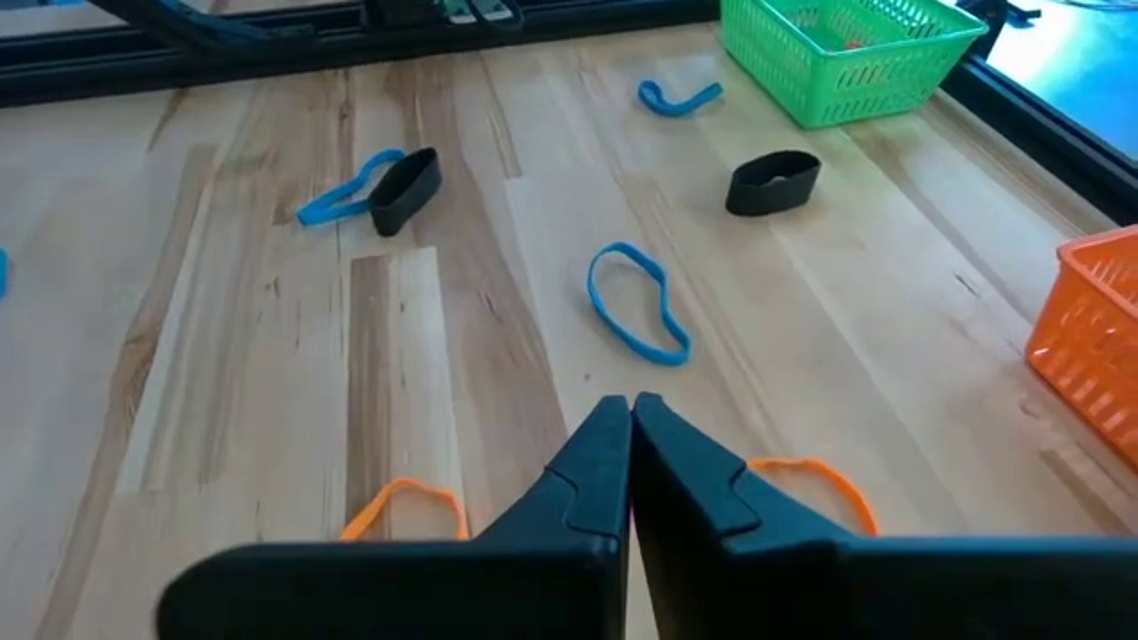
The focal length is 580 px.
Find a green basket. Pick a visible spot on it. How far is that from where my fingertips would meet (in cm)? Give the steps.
Where the fingertips would meet: pixel (635, 419), depth ≈ 10.9 cm
Green basket: pixel (850, 59), depth ≈ 32.8 cm
Forward = object depth − fingertip depth = 32.8 − 10.9 = 21.9 cm
Right of the fingertips ≈ 14.4 cm
Down from the fingertips ≈ -16.8 cm
Straight-line distance = √(forward² + right² + down²) = √(21.9² + 14.4² + (-16.8)²) = 31.1 cm
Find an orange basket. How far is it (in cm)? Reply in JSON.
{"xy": [1085, 338], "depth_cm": 21.9}
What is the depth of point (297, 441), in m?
0.23
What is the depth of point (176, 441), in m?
0.23
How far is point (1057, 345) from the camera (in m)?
0.23
